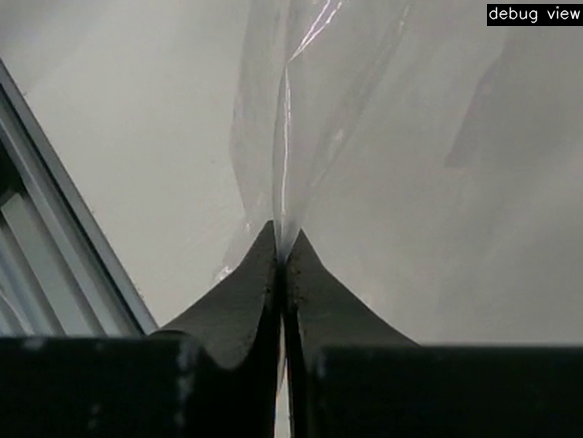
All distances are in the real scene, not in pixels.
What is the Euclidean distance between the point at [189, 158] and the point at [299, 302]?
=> That's roughly 32.8 cm.
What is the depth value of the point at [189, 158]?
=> Somewhere near 40.9 cm.
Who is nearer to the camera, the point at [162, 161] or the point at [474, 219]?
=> Closer: the point at [474, 219]
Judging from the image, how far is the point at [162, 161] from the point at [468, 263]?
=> roughly 23.1 cm
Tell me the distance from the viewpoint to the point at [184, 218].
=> 40.4 cm, roughly.
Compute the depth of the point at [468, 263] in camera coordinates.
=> Roughly 34.0 cm from the viewpoint.
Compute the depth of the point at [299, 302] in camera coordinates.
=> Maybe 9.6 cm.
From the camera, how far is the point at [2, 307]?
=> 43.4 cm, roughly.
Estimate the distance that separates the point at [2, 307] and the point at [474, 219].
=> ~36.3 cm
